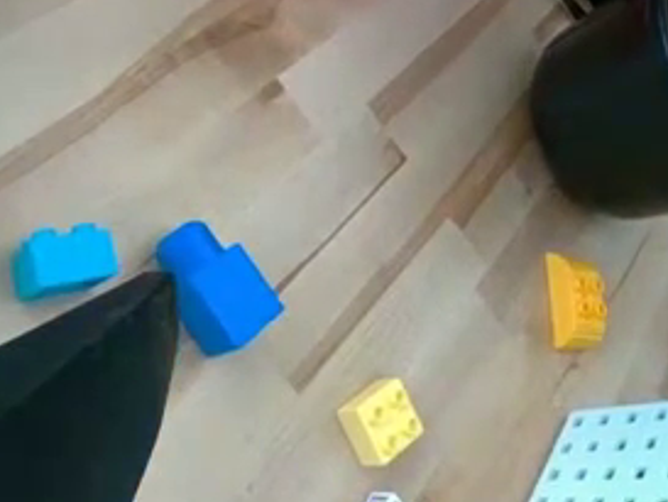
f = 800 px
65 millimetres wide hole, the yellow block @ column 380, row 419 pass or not yes
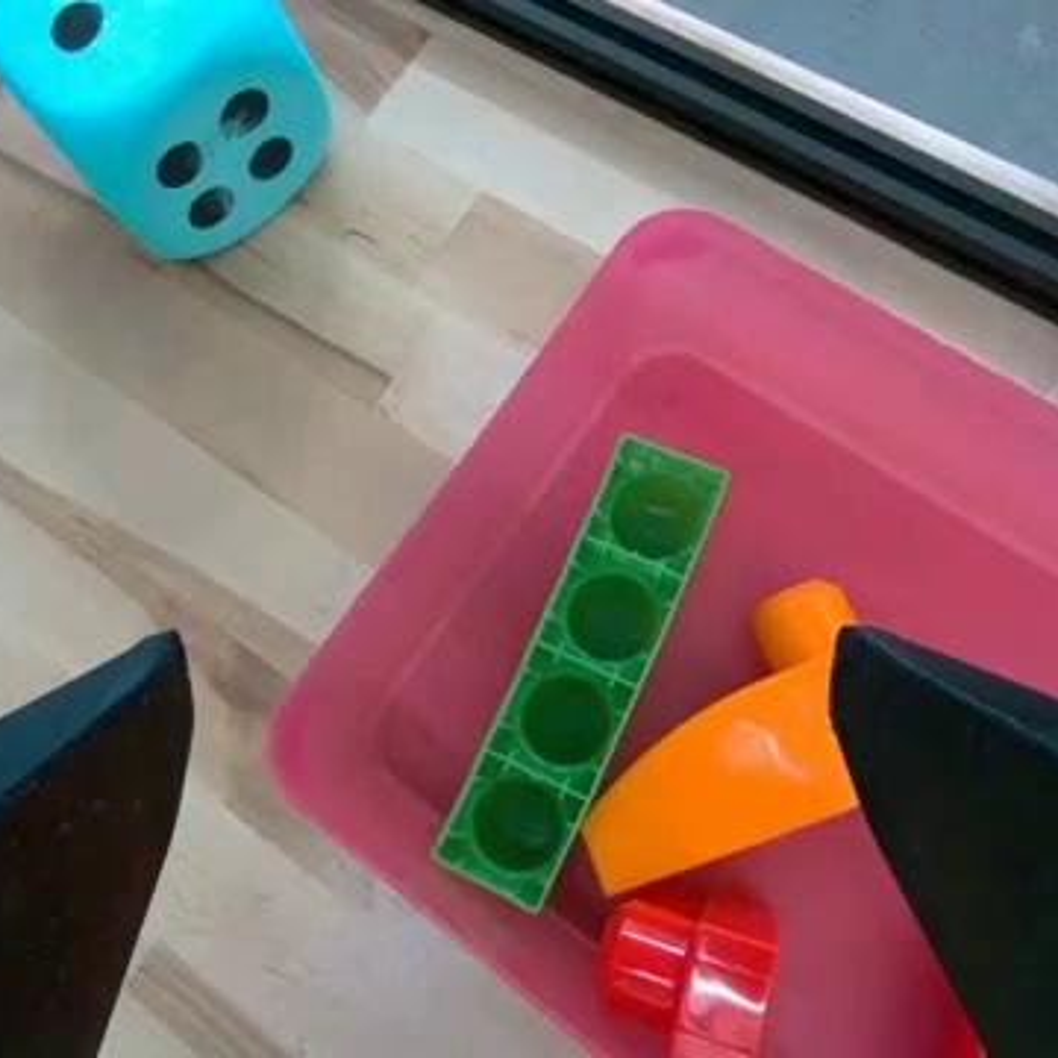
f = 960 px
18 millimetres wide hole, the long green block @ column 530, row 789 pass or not no
